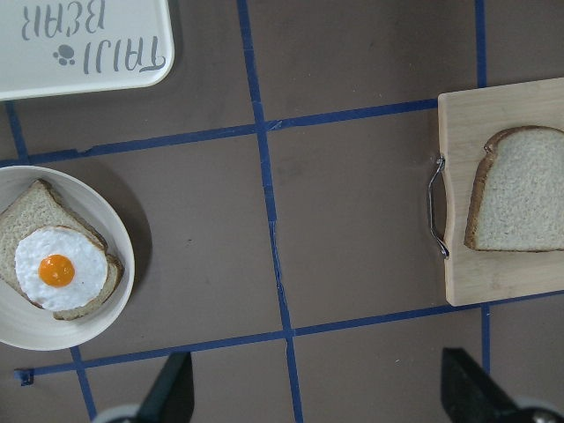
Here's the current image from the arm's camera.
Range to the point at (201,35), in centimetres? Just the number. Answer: 40.4
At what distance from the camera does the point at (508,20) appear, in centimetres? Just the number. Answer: 41.8
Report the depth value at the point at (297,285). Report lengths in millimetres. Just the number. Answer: 467
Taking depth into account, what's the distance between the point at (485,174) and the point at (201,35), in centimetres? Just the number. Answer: 32.1
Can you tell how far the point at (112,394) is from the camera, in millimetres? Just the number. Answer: 484
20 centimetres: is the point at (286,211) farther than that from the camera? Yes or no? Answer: Yes
